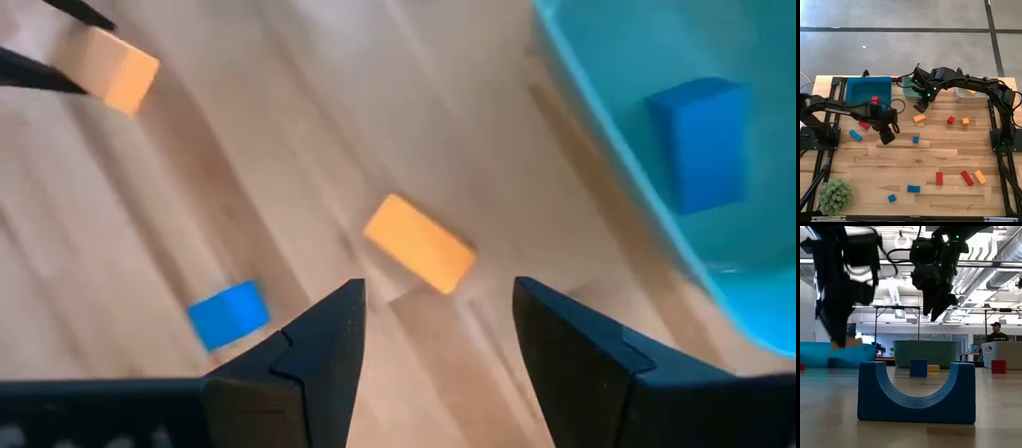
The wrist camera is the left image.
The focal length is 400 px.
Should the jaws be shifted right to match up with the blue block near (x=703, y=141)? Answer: yes
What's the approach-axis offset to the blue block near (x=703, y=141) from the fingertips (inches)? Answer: ~4.0 inches
